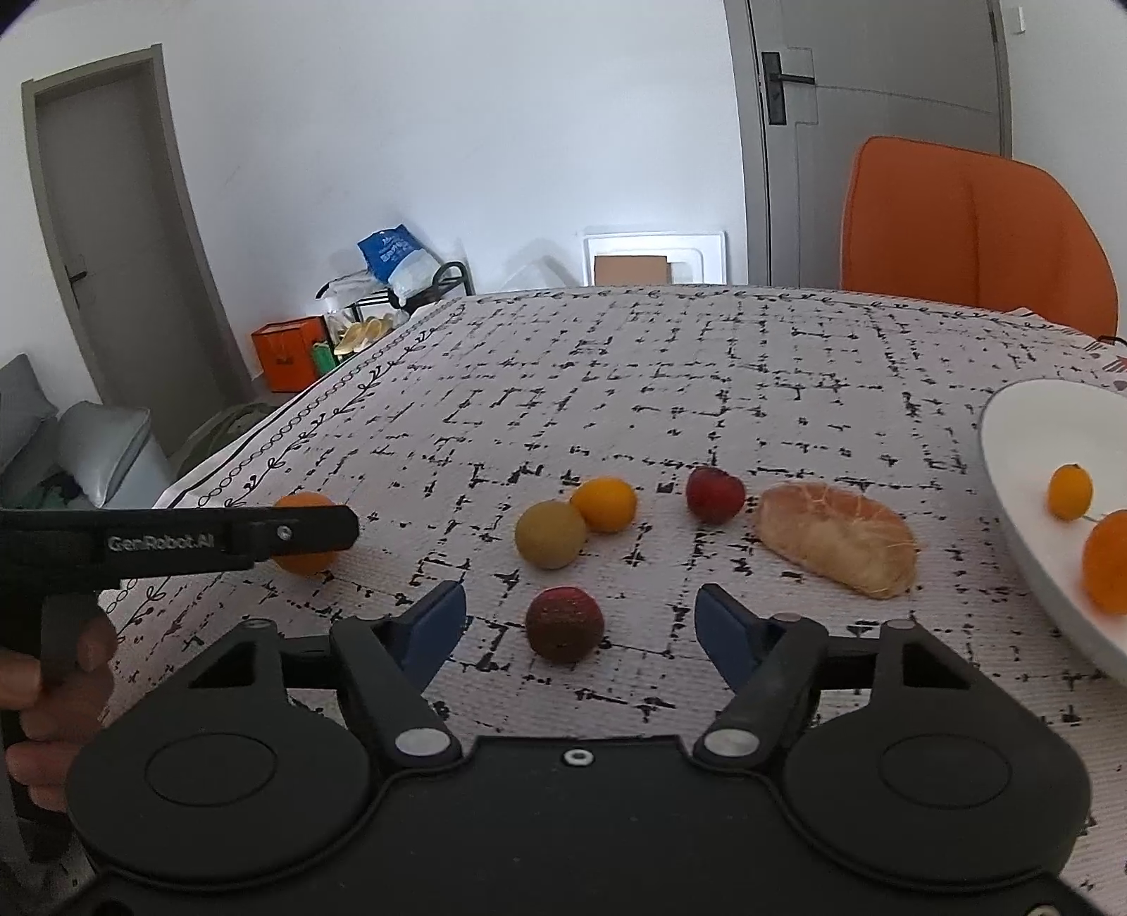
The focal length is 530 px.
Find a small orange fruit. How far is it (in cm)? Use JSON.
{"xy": [604, 504], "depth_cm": 21.2}
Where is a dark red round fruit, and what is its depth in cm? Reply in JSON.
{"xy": [564, 624], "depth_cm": 16.3}
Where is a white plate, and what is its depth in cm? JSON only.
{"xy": [1022, 452], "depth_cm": 18.1}
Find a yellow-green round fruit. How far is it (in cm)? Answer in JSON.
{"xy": [550, 534], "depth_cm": 20.0}
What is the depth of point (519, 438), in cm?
27.9
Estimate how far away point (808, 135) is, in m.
1.234
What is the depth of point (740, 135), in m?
1.305
